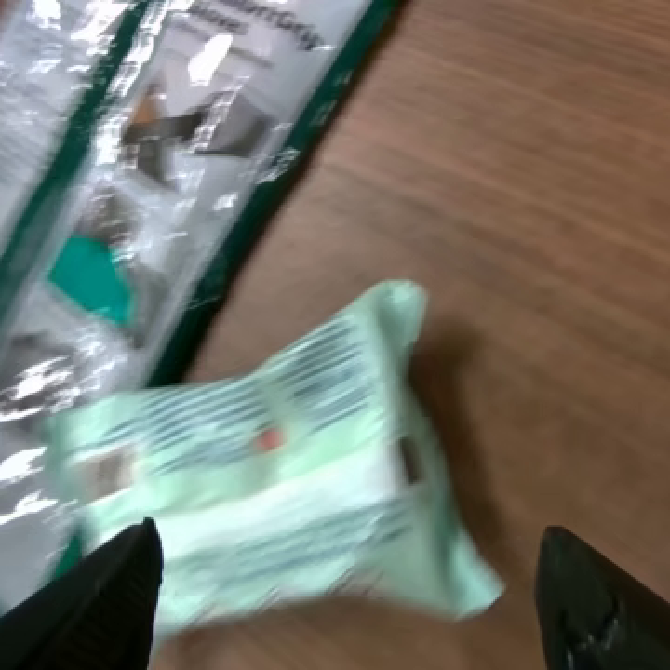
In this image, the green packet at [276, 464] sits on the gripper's left.
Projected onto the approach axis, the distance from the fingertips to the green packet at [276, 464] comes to five centimetres.
